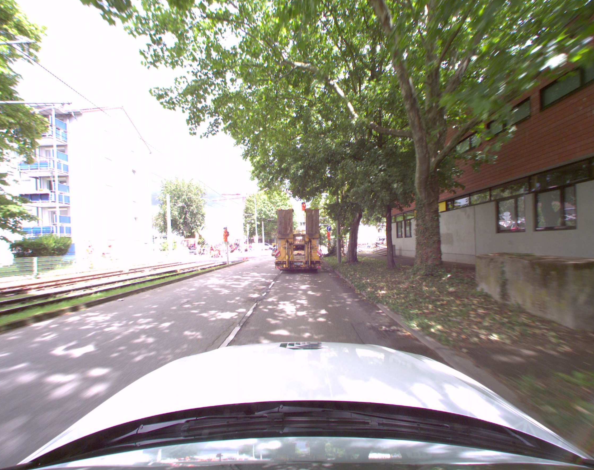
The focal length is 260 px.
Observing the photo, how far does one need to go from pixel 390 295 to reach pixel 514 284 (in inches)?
97.4

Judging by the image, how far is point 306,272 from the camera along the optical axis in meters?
14.6

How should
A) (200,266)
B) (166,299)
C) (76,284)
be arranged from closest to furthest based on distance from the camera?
(166,299), (76,284), (200,266)

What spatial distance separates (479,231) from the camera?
13.6 meters

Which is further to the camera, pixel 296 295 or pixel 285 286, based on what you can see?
pixel 285 286

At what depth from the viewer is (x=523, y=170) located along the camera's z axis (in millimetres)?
10177

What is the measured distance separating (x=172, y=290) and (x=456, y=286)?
344 inches

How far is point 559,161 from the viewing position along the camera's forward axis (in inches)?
346

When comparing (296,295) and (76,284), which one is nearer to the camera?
(296,295)

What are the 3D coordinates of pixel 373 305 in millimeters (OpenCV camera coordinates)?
(1916, 1748, 6340)

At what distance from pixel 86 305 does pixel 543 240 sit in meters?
15.3

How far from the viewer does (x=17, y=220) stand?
14871mm

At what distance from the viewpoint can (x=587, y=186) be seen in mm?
8423

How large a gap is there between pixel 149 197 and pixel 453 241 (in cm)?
3408

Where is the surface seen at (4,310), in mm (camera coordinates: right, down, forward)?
(-8226, 2097, 7123)

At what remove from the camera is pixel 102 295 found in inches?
317

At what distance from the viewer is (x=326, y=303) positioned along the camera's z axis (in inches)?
262

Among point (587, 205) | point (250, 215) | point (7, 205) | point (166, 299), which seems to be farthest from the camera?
point (250, 215)

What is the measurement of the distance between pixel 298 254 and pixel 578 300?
547 inches

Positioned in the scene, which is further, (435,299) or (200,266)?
(200,266)

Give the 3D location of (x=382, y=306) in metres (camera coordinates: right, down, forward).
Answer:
(1.97, 1.63, 5.87)

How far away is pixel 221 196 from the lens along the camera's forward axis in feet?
85.7

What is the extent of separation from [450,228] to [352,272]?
8577mm
